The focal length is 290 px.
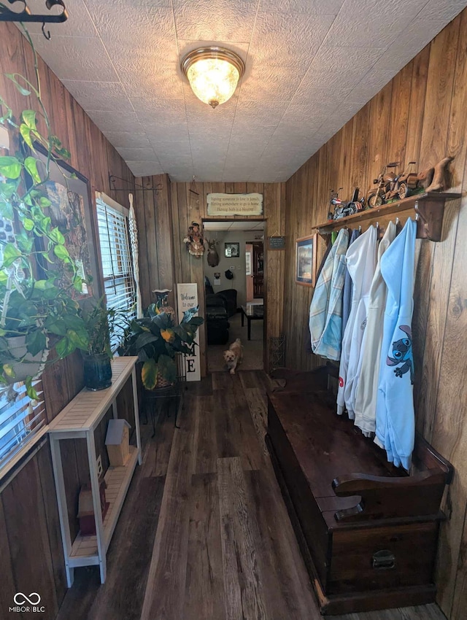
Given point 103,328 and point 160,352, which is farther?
point 160,352

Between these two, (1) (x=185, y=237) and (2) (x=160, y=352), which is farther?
(1) (x=185, y=237)

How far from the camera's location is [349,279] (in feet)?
5.69

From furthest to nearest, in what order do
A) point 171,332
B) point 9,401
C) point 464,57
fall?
point 171,332 > point 464,57 > point 9,401

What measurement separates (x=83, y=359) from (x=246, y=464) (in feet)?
4.64

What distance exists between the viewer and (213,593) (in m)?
1.33

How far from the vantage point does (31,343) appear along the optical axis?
0.87 metres

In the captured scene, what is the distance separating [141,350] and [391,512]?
6.32ft

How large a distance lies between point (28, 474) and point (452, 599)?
1.78m

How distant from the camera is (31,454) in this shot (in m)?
1.11

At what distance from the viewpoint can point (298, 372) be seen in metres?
2.19

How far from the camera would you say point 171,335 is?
2406mm

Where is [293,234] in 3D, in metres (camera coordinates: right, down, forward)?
(0.69, -0.87, 3.30)

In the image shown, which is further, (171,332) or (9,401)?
(171,332)

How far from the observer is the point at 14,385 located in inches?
41.0

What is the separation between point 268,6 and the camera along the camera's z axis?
1.07 metres

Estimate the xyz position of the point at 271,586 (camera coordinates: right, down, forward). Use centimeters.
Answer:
(18, 130, 136)

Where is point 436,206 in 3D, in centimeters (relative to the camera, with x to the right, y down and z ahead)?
(82, -42, 117)

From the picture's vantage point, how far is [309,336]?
84.0 inches

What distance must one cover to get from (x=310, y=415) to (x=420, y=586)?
879 millimetres

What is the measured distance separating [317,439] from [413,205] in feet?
4.26

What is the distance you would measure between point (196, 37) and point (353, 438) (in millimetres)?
2104

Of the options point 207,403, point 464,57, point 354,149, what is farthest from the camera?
point 207,403
